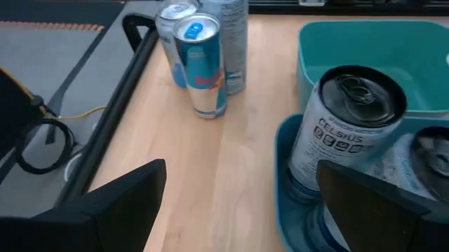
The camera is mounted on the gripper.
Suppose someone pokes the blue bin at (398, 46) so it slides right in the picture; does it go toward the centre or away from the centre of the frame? away from the centre
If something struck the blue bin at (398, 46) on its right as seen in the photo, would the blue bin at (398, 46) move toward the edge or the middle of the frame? the middle
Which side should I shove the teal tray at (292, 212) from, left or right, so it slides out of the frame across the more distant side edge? right
